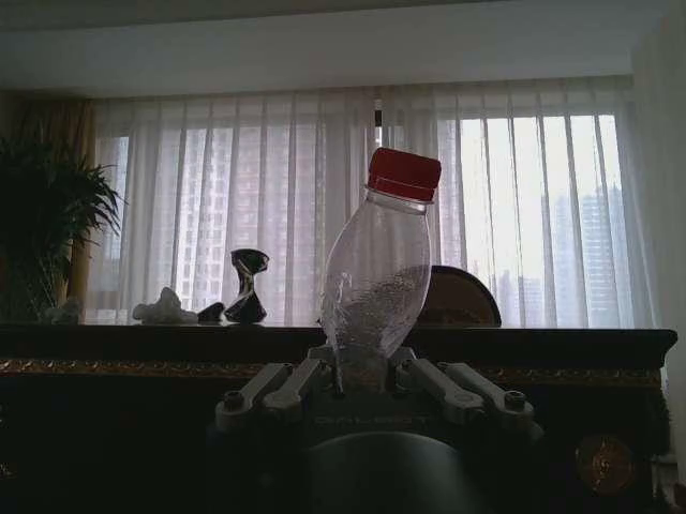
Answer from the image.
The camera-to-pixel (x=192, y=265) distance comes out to 2.73 meters.
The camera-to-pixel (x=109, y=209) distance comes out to 2.37 meters.
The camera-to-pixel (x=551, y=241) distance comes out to 2.57 meters.
